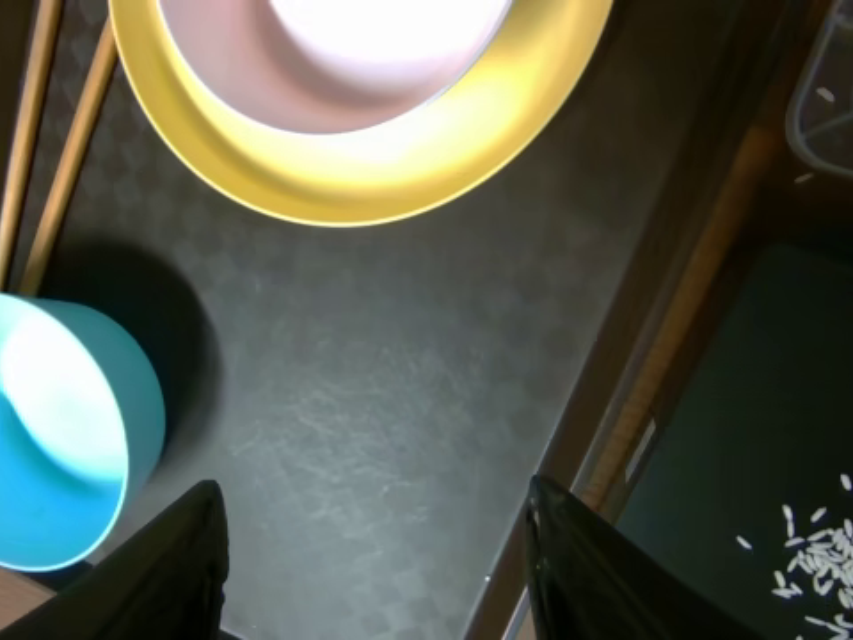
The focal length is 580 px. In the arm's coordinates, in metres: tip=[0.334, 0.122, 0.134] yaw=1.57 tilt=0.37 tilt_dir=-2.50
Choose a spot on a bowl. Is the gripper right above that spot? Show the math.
Bowl: at (27, 402)
Going straight down, the gripper lands at: (446, 358)
Error right in the image ≈ -0.206 m
Error up in the image ≈ -0.034 m
Image right, in the arm's axes = (cos(yaw), sin(yaw)) = (cos(1.57), sin(1.57)) = (0.001, 1.000)
Image up, in the arm's axes = (-sin(yaw), cos(yaw)) = (-1.000, 0.001)
Move = error right · image right + error up · image up = -0.206 · (0.001, 1.000) + (-0.034) · (-1.000, 0.001) = (0.034, -0.206) m
Goal = tip + move = (0.334, 0.122) + (0.034, -0.206) = (0.368, -0.084) m
Distance to move = √(0.034² + (-0.206)²) = 0.209 m
Lined up (within 0.02 m)? 0.209 ≥ 0.02, so no
